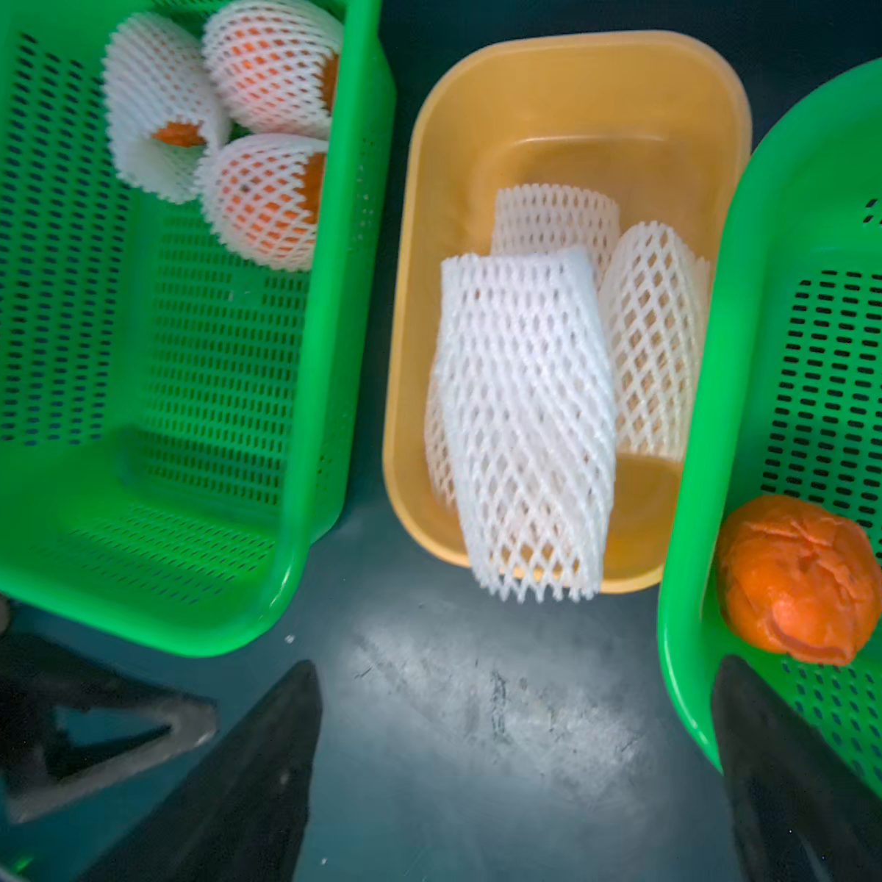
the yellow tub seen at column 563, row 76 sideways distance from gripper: Right 2.8 cm.
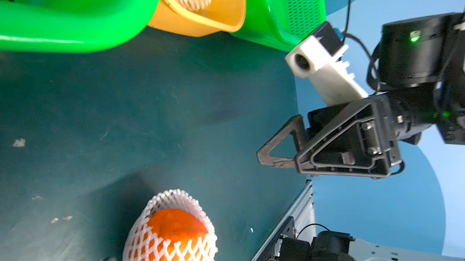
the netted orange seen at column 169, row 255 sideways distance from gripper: Left 4.6 cm.
